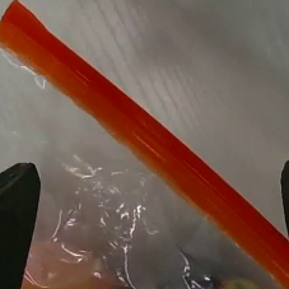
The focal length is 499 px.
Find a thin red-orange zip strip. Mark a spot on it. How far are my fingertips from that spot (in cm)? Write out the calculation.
Where the fingertips would meet: at (158, 175), depth ≈ 14.9 cm
Thin red-orange zip strip: at (124, 124), depth ≈ 13.7 cm
Ahead = object depth - fingertip depth = 13.7 - 14.9 = -1.2 cm
Right of the fingertips ≈ -1.0 cm
Down from the fingertips ≈ -1.6 cm
Distance = √(ahead² + right² + down²) = √((-1.2)² + (-1.0)² + (-1.6)²) = 2.2 cm
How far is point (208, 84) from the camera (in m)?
0.165
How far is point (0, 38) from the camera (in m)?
0.140
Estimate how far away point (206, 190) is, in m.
0.135
